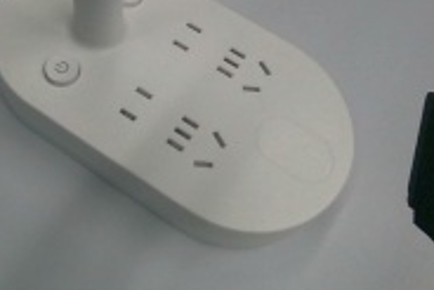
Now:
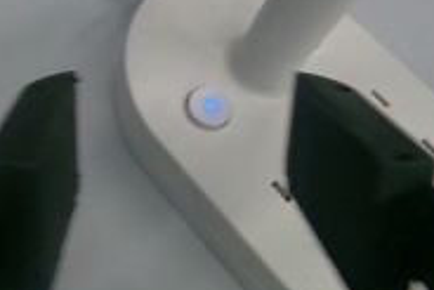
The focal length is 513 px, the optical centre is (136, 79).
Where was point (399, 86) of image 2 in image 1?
[207, 15]
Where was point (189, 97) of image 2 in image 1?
[45, 66]
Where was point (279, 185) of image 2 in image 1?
[125, 110]
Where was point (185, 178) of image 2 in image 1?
[55, 125]
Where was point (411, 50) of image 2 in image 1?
out of view
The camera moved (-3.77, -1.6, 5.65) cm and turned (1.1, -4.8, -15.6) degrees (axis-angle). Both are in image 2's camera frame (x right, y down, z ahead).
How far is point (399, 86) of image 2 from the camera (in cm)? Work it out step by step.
Same point in image 1: (207, 15)
Lens distortion: small
With the camera's turn undone = (207, 15) rotated by (-1.1, 4.8, 15.6) degrees = (264, 52)
Disparity in x = 264 - 399 = -135 px
Pixels from centre = 264 - 136 = 128 px
Depth = (focal length * move right - pixels from centre * move ahead) / disparity = (513 * (-3.77) - 128 * 5.65) / (-135) = (-1934.01 - 723.2) / (-135) = -2657.21 / (-135) = 19.7 cm
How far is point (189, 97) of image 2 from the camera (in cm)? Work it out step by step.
Same point in image 1: (45, 66)
Lens distortion: small
With the camera's turn undone = (45, 66) rotated by (-1.1, 4.8, 15.6) degrees = (94, 58)
Disparity in x = 94 - 189 = -95 px
Pixels from centre = 94 - 136 = -42 px
Depth = (focal length * move right - pixels from centre * move ahead) / disparity = (513 * (-3.77) - (-42) * 5.65) / (-95) = (-1934.01 - (-237.3)) / (-95) = -1696.71 / (-95) = 17.9 cm
